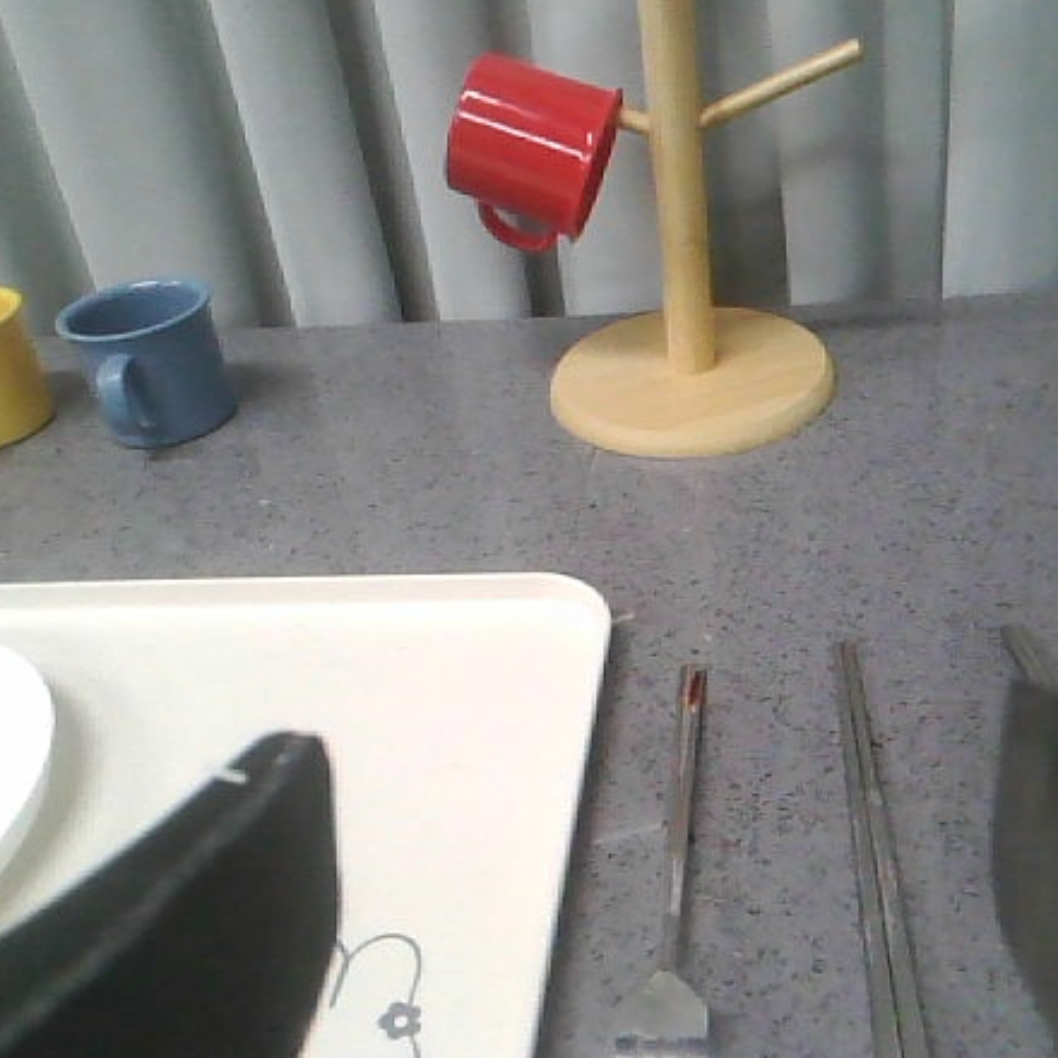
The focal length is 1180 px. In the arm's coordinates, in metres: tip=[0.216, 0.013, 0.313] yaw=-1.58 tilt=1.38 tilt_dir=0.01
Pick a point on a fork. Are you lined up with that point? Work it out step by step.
Fork: at (674, 900)
Going straight down, the gripper lands: below the picture
Gap right in the picture ~ -0.023 m
Gap up in the picture ~ 0.154 m
Picture right, in the arm's axes = (cos(yaw), sin(yaw)) = (cos(-1.58), sin(-1.58)) = (-0.009, -1.000)
Picture up, in the arm's axes = (-sin(yaw), cos(yaw)) = (1.000, -0.009)
Move = gap right * picture right + gap up * picture up = -0.023 * (-0.009, -1.000) + 0.154 * (1.000, -0.009) = (0.154, 0.022) m
New position = tip + move = (0.216, 0.013) + (0.154, 0.022) = (0.370, 0.035) m
Distance to move = sqrt(0.154**2 + 0.022**2) = 0.156 m
Lined up (within 0.02 m)? 0.156 >= 0.02, so no
